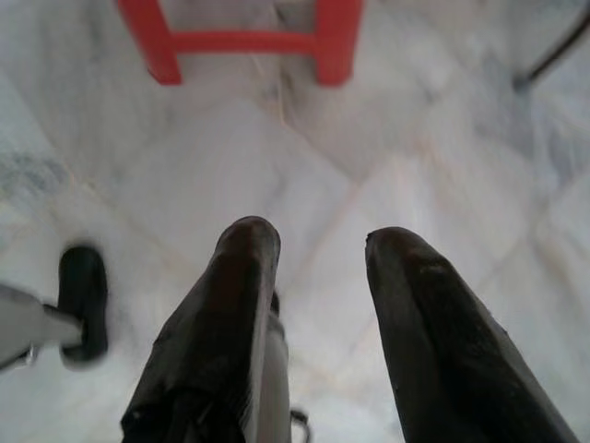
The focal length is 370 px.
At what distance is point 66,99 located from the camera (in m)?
0.623

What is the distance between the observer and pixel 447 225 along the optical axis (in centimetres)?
66.7

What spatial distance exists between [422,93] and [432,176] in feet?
0.488

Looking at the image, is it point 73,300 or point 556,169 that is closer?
point 73,300

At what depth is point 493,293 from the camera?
674 mm

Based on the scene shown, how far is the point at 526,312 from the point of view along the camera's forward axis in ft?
2.225

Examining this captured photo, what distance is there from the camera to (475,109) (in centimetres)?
67.0

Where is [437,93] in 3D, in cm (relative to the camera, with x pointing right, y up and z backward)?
(25.8, 21.7, -66.5)

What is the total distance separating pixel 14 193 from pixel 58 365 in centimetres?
29.5

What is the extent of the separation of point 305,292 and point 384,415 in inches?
10.38

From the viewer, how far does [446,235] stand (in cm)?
66.7

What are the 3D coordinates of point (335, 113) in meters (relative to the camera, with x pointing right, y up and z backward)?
(0.073, 0.176, -0.651)

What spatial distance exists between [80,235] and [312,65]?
0.489 metres

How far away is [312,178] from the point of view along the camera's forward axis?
64.9 cm

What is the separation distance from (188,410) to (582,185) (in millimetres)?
824

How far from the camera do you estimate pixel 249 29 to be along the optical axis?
642 millimetres

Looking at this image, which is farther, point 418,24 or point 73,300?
point 418,24

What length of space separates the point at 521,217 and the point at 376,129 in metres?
0.312

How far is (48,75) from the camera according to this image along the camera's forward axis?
0.622 m

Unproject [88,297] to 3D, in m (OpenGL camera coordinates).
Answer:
(-0.322, -0.130, -0.587)
